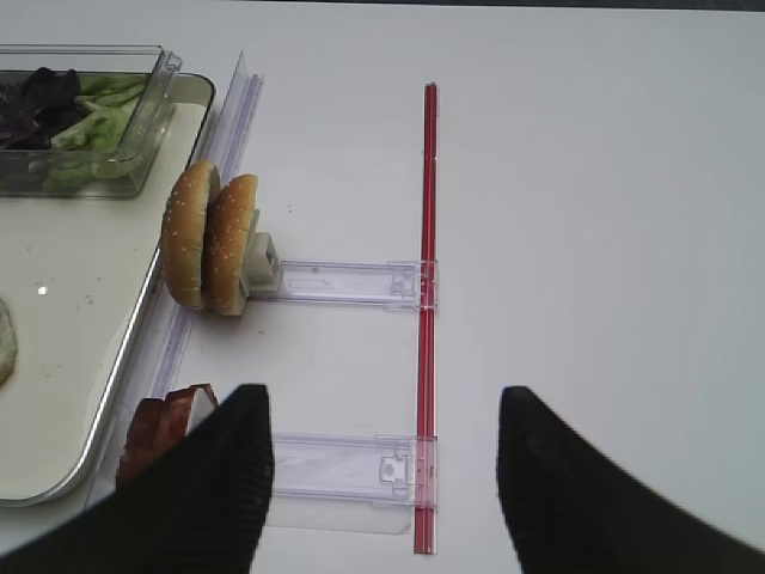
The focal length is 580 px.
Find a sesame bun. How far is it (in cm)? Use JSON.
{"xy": [182, 244], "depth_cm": 32.8}
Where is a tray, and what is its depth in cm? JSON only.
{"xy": [75, 256], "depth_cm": 42.3}
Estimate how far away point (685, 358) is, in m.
0.374
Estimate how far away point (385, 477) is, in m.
0.330
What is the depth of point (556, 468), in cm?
8.5
